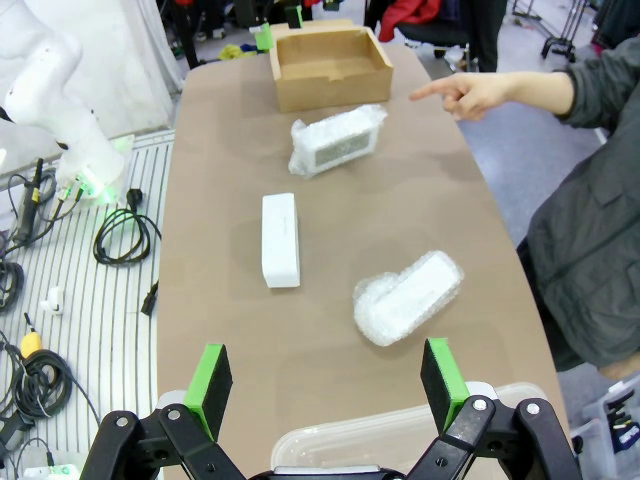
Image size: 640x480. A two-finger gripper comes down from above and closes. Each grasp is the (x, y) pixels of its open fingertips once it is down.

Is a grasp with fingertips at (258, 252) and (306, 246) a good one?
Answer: Yes

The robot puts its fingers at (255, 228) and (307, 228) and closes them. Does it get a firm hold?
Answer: Yes

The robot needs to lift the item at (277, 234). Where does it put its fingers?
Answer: [[259, 243], [305, 239]]

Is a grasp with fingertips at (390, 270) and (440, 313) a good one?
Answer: Yes

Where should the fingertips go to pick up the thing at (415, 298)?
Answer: [[384, 273], [433, 316]]

